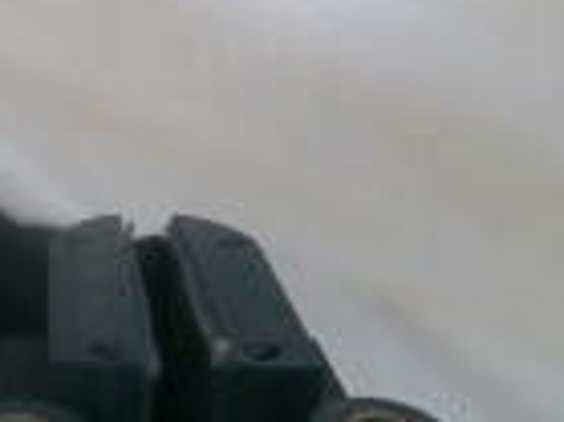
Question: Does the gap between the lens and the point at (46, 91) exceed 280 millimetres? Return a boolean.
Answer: false

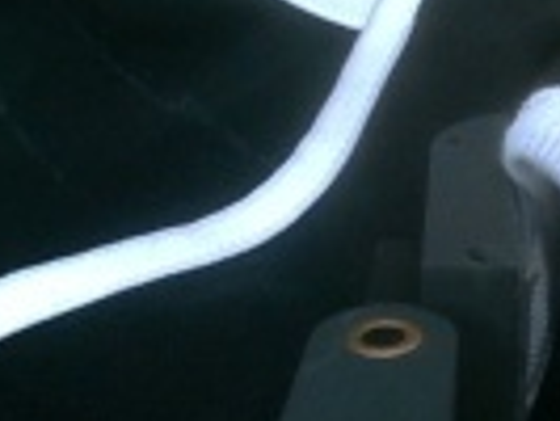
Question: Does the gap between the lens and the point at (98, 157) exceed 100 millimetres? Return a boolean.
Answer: true

